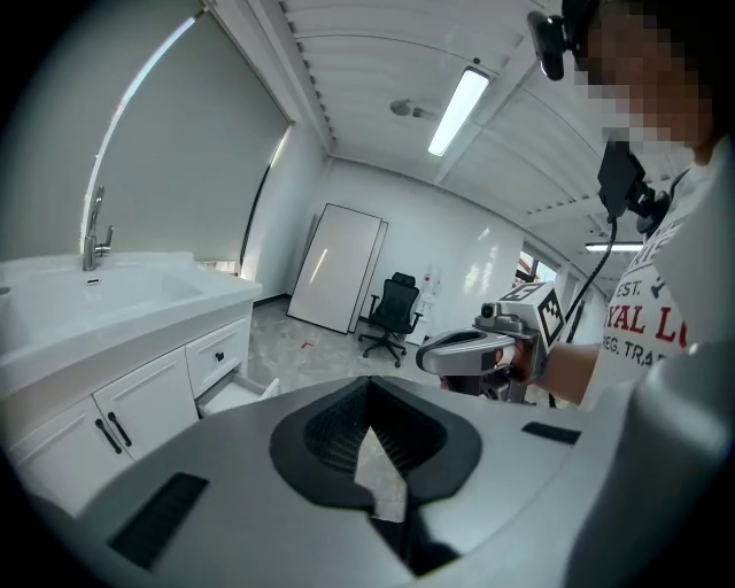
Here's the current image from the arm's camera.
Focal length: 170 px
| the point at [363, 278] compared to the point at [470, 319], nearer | point at [363, 278] |
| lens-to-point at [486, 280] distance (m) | 2.91 |
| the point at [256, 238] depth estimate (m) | 1.96 |
